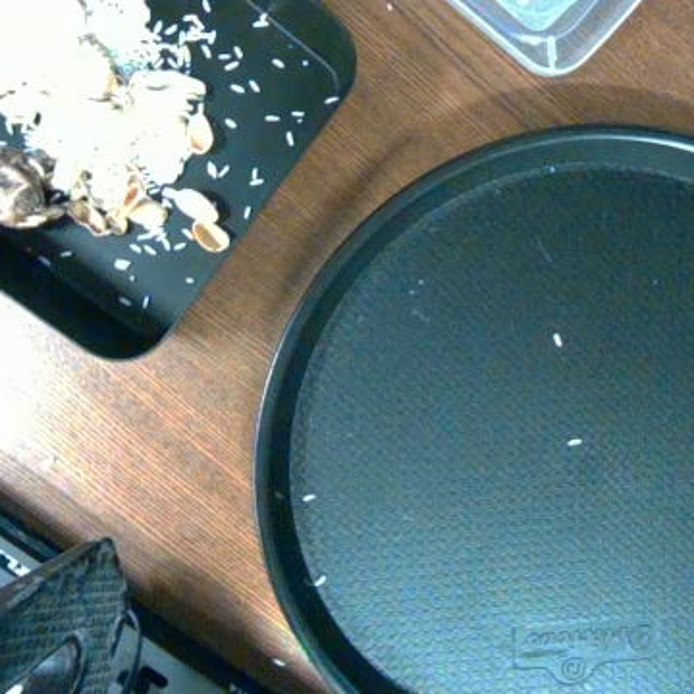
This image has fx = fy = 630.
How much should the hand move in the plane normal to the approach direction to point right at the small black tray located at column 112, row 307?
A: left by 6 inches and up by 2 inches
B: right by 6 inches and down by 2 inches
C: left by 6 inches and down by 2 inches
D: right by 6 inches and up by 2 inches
C
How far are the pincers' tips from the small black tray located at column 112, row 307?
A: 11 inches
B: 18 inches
A
